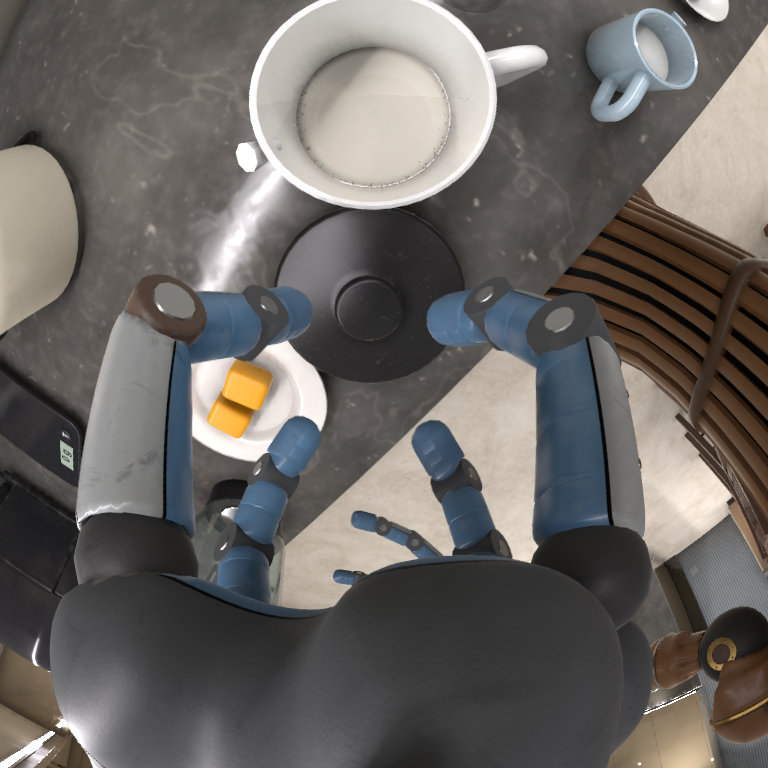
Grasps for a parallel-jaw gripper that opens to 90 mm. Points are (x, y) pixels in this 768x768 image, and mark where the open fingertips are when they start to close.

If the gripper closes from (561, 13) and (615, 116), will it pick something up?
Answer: No

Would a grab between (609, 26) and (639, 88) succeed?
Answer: No

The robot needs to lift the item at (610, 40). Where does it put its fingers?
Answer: [[595, 13], [654, 108]]

